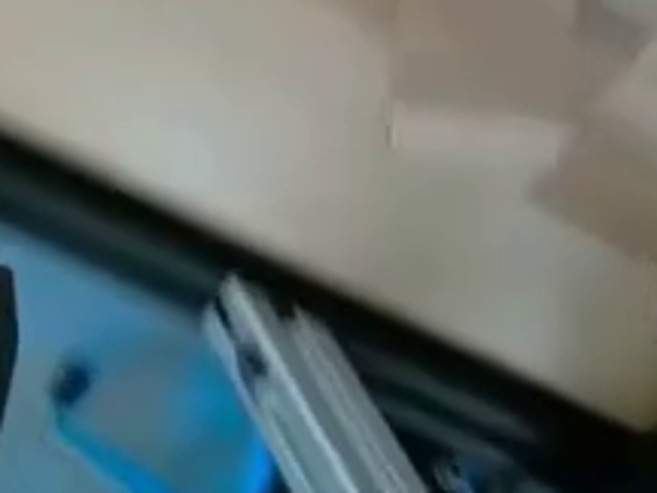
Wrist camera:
Prompt: How far from the camera would you say pixel (375,284) is, in cm?
Response: 22.6

Prompt: How much distance separates the camera from pixel (393,241), in cm?
Response: 21.7

Prompt: depth of pixel (466,205)
In cm, please.
Response: 20.7

Prompt: Along the viewing direction, how far away is pixel (345,400), in cm?
Response: 22.4

Prompt: How far away from the viewer does pixel (615,269) sit, in cm?
Response: 21.1

Prompt: Find the depth of pixel (168,238). In cm, please.
Response: 22.7

Prompt: Give me the depth of pixel (284,266). In cm, please.
Response: 22.8

Prompt: Determine the distance from pixel (168,238) to pixel (393,241). In cm, please.
Response: 5.2

